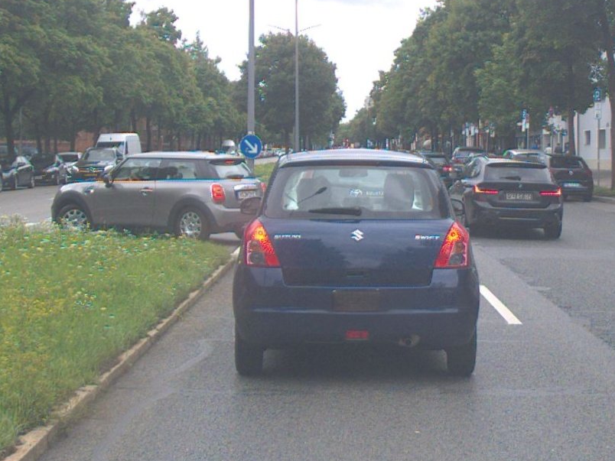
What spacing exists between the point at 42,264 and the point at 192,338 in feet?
10.7

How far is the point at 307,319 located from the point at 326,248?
0.46 meters

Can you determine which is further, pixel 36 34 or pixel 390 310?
pixel 36 34

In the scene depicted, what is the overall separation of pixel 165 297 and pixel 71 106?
64411 mm

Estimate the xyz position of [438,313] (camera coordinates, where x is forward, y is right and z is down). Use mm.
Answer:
(8038, 856, 510)

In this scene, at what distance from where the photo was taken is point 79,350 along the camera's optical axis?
25.9 feet

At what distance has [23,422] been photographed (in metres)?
6.22

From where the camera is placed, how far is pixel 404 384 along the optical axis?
822 cm

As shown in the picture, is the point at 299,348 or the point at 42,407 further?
the point at 299,348

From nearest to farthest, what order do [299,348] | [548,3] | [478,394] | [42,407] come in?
[42,407] → [478,394] → [299,348] → [548,3]

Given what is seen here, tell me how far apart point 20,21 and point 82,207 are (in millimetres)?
36242

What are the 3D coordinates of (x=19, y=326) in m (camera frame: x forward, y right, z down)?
(8.59, -1.94, 0.62)

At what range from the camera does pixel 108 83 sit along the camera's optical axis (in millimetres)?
78983

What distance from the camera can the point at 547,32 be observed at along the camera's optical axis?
40.7 m

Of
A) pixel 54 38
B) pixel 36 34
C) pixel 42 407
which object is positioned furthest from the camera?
pixel 54 38

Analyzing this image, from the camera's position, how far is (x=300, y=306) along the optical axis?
8.05m

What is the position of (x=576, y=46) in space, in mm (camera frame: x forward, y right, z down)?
(46944, 10389, -6770)

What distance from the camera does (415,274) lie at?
8.08m

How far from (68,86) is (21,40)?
6425 mm

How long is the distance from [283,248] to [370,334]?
2.57 feet

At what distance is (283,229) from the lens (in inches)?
320

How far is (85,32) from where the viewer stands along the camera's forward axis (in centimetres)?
6597

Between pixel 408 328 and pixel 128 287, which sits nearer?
pixel 408 328
